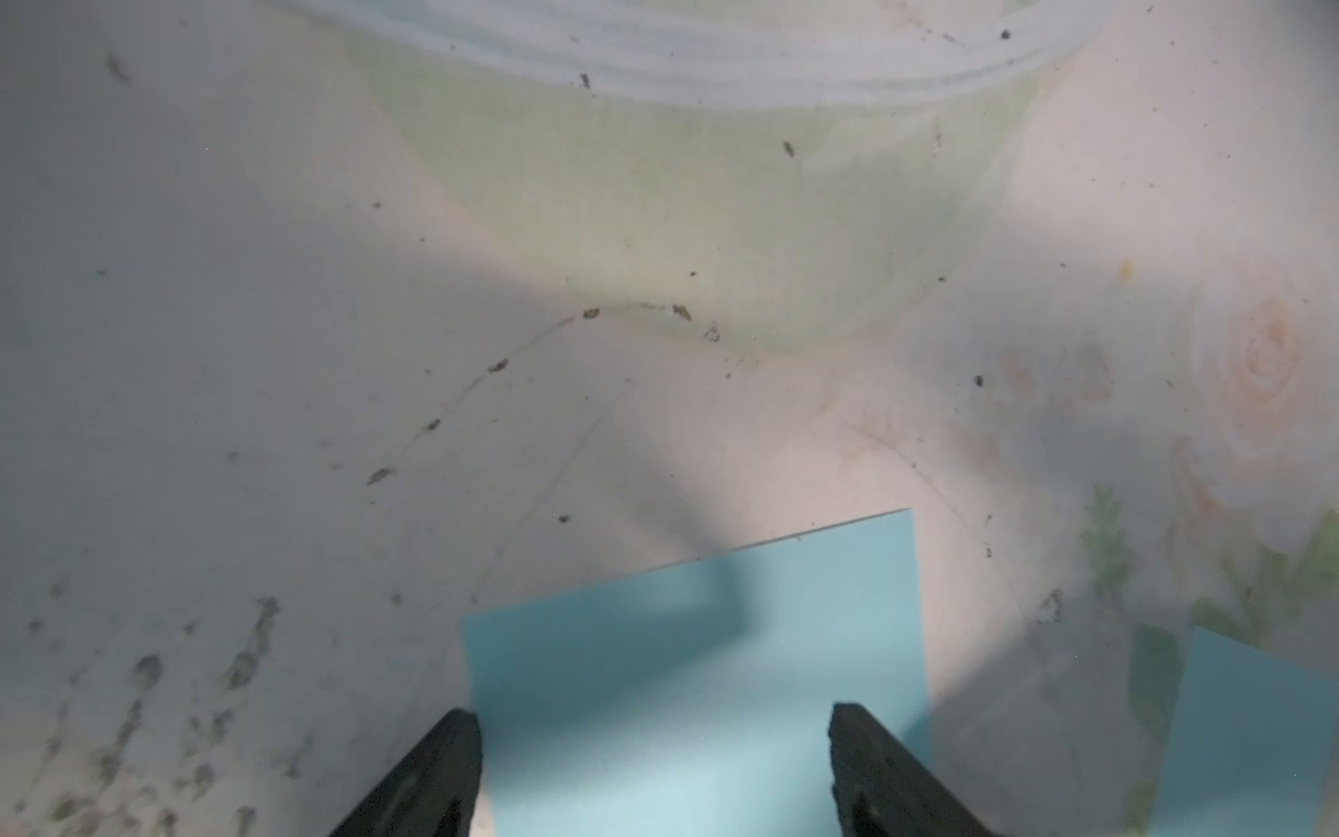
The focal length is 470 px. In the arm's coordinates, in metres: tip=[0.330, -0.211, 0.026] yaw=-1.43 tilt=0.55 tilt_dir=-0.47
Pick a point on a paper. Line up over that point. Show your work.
Paper: pixel (657, 687)
Where the gripper would land: (636, 682)
Gap right in the picture ≈ 0.005 m
Gap up in the picture ≈ -0.002 m
Picture right, in the arm's axes = (cos(yaw), sin(yaw)) = (cos(-1.43), sin(-1.43)) = (0.140, -0.990)
Picture up, in the arm's axes = (-sin(yaw), cos(yaw)) = (0.990, 0.140)
Move = gap right · picture right + gap up · picture up = 0.005 · (0.140, -0.990) + (-0.002) · (0.990, 0.140) = (-0.001, -0.005) m
New position = tip + move = (0.330, -0.211) + (-0.001, -0.005) = (0.329, -0.216) m
Length of the move = √((-0.001)² + (-0.005)²) = 0.005 m
Lined up to begin with (within 0.02 m)? 0.005 < 0.02, so yes
